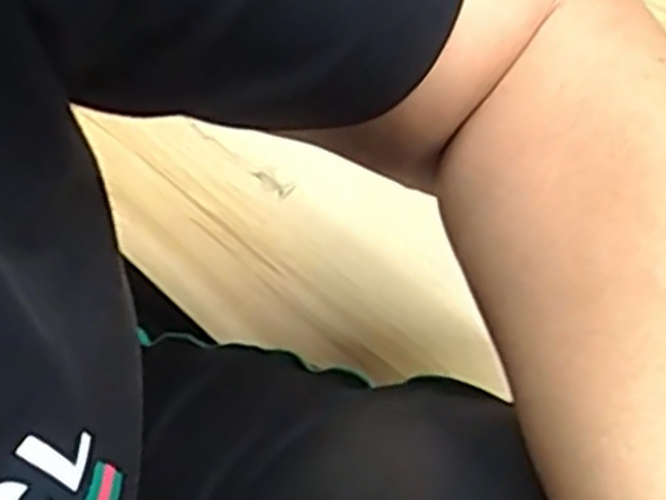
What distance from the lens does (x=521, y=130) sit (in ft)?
0.67

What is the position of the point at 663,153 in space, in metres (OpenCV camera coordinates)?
(0.071, -0.021, 0.181)

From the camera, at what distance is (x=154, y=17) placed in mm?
187

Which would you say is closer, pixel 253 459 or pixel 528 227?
pixel 528 227

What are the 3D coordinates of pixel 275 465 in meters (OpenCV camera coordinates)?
(-0.017, 0.064, 0.267)

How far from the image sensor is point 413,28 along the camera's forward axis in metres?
0.20

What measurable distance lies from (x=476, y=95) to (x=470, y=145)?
0.50 inches

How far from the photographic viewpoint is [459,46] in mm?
205

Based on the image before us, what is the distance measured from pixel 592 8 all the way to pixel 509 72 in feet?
0.09

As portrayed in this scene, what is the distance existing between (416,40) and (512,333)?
7.0 cm

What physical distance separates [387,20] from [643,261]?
0.08 metres

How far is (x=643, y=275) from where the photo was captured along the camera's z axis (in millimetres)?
170

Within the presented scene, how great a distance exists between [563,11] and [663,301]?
0.09 metres

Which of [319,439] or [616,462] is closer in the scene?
[616,462]

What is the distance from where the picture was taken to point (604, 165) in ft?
0.61

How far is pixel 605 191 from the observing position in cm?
18.3

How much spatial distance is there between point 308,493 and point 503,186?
0.10 meters

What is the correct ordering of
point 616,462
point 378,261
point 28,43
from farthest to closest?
point 378,261, point 28,43, point 616,462

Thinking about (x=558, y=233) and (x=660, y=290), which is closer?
(x=660, y=290)

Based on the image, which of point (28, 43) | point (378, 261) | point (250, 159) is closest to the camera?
point (28, 43)

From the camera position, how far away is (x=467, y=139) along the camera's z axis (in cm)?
21.5

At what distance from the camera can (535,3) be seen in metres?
0.21

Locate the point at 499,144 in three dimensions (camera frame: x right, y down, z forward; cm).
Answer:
(4.0, -2.6, 20.7)
